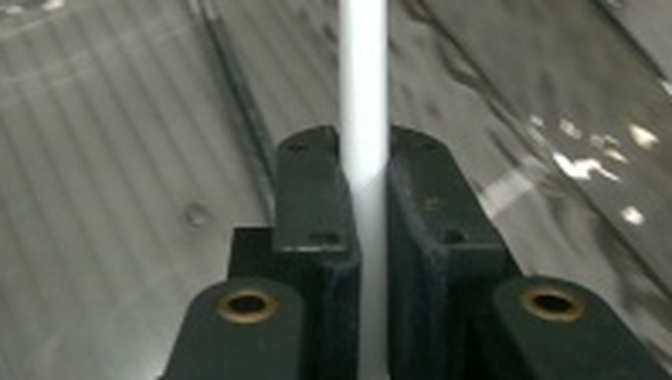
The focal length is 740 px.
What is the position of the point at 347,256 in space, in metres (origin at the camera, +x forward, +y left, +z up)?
(0.078, -0.001, -0.007)

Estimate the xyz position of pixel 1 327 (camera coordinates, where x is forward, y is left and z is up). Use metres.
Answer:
(0.226, 0.104, -0.043)

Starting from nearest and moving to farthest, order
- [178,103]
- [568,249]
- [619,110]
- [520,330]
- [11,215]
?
[520,330] → [568,249] → [619,110] → [11,215] → [178,103]

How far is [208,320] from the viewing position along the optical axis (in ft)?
0.224

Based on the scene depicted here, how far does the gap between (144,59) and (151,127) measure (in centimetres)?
3.1

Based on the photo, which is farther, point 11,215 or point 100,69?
point 100,69

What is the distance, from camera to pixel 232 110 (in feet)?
0.882

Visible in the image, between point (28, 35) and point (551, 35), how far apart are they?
0.192 m

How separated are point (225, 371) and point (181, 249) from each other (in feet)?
0.610

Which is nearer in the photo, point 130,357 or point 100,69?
point 130,357

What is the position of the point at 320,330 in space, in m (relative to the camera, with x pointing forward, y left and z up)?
(0.078, 0.002, -0.015)

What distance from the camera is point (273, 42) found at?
284 mm

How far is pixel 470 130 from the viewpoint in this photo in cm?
21.4

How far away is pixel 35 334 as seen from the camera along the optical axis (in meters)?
0.226

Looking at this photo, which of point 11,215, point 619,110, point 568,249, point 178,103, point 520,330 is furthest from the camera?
point 178,103

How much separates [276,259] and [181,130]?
0.631 feet

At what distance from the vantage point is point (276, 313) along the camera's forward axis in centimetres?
7.0

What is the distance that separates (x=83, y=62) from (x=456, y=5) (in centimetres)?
14.3

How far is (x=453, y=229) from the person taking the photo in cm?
8.0

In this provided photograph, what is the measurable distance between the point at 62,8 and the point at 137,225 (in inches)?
3.99

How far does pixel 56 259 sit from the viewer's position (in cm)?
23.7

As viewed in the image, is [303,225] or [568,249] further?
[568,249]

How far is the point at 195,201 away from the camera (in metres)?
0.251
